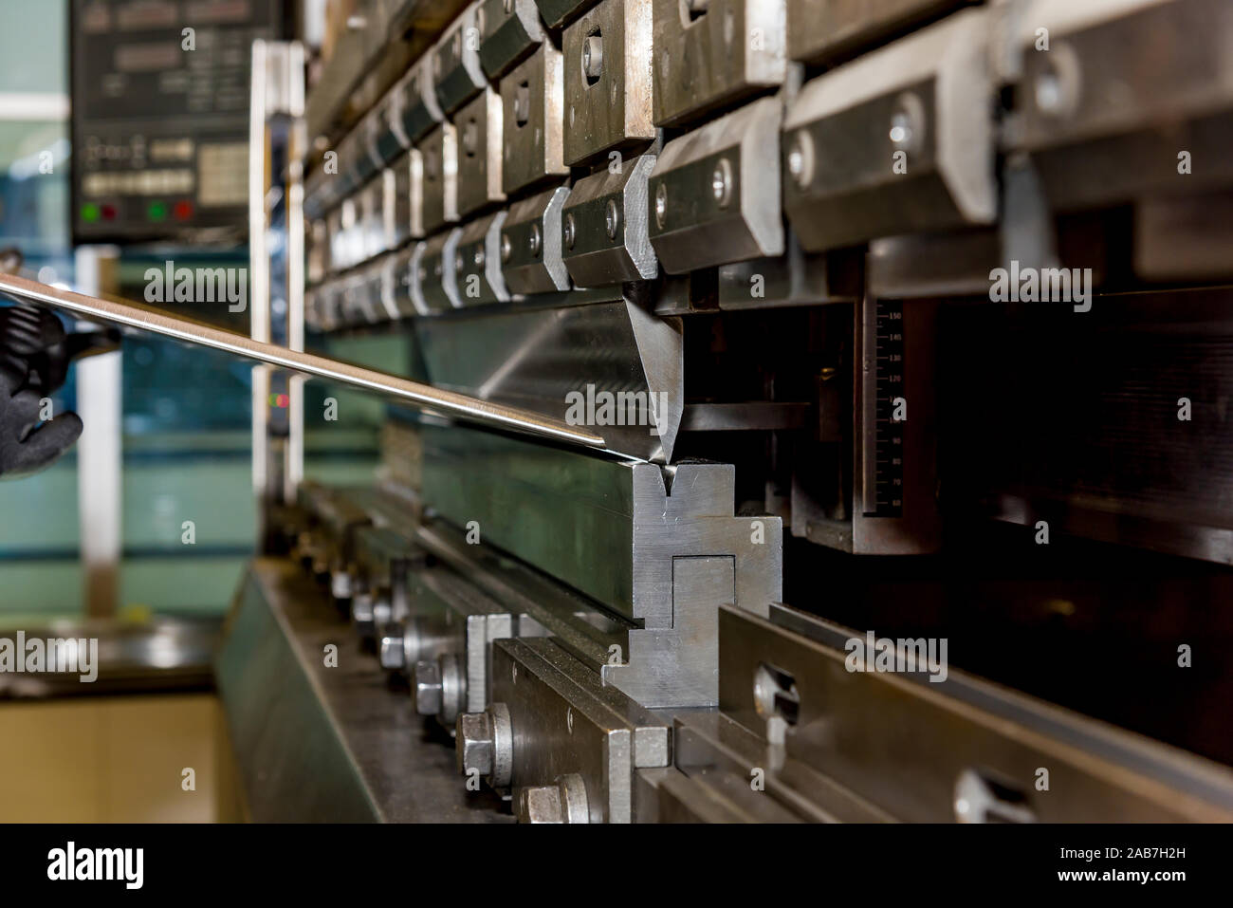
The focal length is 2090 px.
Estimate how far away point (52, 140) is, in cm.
287.8
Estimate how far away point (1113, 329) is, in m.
1.02
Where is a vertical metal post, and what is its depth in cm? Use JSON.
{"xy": [275, 263], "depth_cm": 226.4}
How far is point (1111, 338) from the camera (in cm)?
102.4
